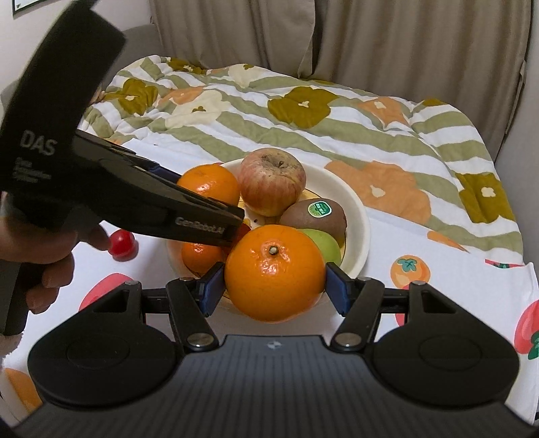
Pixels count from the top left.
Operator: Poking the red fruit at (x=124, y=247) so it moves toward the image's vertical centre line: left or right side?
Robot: Left
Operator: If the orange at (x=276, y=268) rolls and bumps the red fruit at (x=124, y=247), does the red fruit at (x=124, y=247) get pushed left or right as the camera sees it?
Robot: Left
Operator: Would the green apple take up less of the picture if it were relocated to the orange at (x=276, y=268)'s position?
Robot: No
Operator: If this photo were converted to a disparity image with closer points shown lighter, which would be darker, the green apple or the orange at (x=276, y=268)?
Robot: The green apple
